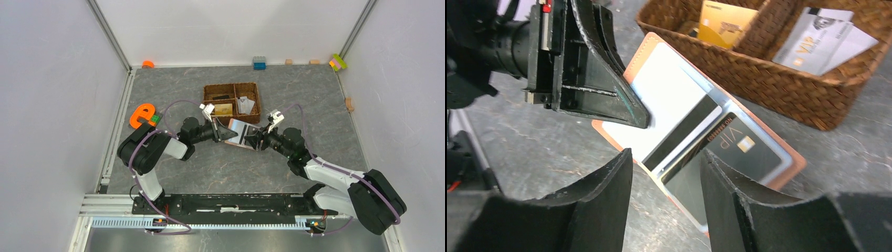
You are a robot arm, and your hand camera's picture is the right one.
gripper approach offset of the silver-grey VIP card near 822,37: 17 centimetres
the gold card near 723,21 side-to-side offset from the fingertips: Right by 7 centimetres
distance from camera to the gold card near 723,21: 30 centimetres
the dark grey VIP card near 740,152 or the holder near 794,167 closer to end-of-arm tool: The dark grey VIP card
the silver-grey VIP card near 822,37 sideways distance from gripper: Right by 19 centimetres
